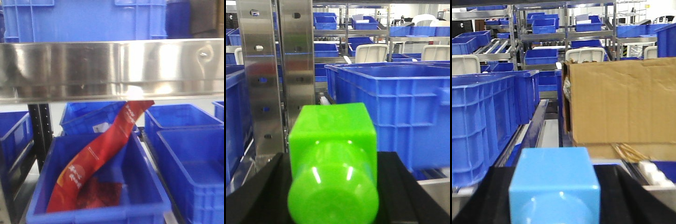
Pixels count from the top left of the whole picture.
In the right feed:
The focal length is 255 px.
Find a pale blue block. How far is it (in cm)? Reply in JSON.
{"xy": [555, 195], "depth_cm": 8.4}
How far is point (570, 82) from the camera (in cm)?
47.7
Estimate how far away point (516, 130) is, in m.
0.752
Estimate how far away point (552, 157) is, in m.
0.103
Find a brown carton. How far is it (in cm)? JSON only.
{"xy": [641, 100], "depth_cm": 45.7}
